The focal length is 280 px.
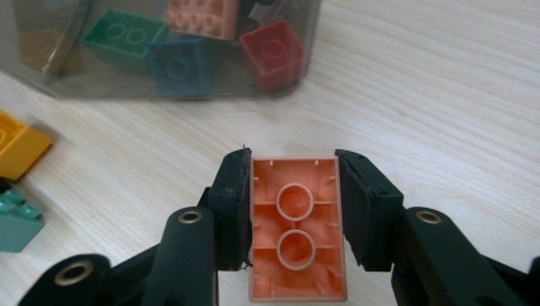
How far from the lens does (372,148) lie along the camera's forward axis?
0.538ft

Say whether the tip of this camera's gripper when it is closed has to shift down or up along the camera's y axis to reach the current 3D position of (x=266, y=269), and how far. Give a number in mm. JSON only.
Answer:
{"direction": "down", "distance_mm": 29}

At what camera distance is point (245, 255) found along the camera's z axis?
7.9 centimetres

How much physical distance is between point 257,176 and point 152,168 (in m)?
0.103

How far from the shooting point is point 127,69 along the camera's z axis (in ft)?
0.610

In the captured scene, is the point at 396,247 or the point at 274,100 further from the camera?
the point at 274,100

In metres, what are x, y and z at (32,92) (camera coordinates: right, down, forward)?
(-0.176, -0.045, 0.204)

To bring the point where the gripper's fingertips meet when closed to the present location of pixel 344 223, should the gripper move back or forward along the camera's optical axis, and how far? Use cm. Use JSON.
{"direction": "back", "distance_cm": 2.4}

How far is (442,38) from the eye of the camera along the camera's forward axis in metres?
0.193

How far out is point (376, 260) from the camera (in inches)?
2.97

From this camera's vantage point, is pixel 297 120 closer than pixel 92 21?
Yes

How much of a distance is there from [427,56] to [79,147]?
0.241 metres

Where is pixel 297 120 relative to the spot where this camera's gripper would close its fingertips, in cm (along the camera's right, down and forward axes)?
(0.9, -2.7, 6.3)

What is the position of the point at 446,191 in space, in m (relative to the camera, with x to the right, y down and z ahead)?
(0.097, 0.021, 0.150)

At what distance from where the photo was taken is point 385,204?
0.071 meters

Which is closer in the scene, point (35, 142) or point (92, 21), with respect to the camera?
point (35, 142)

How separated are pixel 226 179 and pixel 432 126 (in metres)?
0.143

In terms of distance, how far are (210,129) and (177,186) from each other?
1.63 inches

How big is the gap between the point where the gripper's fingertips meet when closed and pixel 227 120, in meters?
0.082

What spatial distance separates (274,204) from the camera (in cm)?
9.1

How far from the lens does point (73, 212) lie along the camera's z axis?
16.3 cm

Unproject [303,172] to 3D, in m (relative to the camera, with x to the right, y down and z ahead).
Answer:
(0.012, 0.007, 0.094)

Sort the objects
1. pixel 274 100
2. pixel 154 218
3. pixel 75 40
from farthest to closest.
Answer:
pixel 75 40, pixel 274 100, pixel 154 218

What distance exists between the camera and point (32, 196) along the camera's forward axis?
0.556 ft

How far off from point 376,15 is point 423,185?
132 millimetres

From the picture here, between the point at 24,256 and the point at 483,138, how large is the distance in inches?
10.67

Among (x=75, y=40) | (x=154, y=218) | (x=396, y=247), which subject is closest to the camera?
(x=396, y=247)
